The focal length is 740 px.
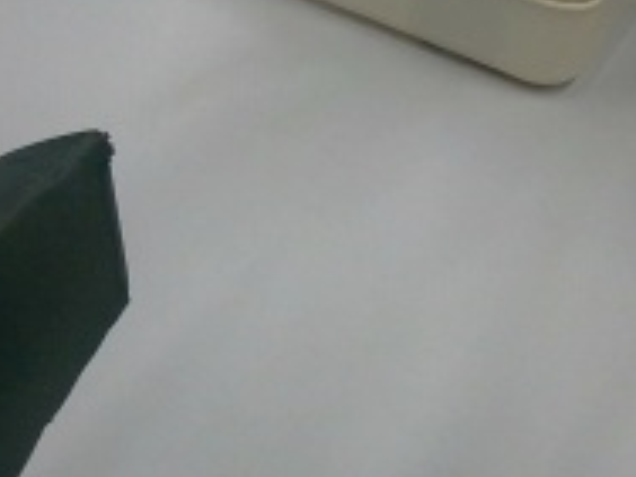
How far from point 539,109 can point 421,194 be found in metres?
0.08

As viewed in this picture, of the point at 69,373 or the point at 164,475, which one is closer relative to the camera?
the point at 69,373

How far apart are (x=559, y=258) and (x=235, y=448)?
0.14 metres

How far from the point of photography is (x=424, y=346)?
0.803 feet

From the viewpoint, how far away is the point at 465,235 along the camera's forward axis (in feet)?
0.92

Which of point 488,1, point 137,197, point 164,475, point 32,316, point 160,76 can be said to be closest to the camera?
point 32,316

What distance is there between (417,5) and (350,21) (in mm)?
48

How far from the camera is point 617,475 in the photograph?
214mm

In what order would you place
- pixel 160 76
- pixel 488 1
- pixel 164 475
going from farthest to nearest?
pixel 160 76, pixel 488 1, pixel 164 475

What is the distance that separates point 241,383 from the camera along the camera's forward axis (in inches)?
9.33

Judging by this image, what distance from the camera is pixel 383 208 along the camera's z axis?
289 millimetres

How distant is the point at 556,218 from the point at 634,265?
0.04 metres

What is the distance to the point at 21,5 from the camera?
0.39 m

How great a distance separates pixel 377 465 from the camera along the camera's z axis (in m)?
0.22

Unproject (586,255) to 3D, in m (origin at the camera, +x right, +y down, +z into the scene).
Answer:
(0.103, 0.007, 0.272)

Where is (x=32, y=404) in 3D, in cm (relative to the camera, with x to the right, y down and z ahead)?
(-2.8, 1.6, 7.7)

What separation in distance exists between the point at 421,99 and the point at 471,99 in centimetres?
2.4

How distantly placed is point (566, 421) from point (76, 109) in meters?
0.24

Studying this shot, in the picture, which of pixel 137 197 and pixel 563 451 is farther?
pixel 137 197

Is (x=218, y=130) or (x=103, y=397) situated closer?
(x=103, y=397)

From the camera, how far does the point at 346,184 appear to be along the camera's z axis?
0.30 metres

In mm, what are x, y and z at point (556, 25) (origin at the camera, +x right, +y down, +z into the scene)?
(104, -93, 306)

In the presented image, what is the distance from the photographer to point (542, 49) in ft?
1.05
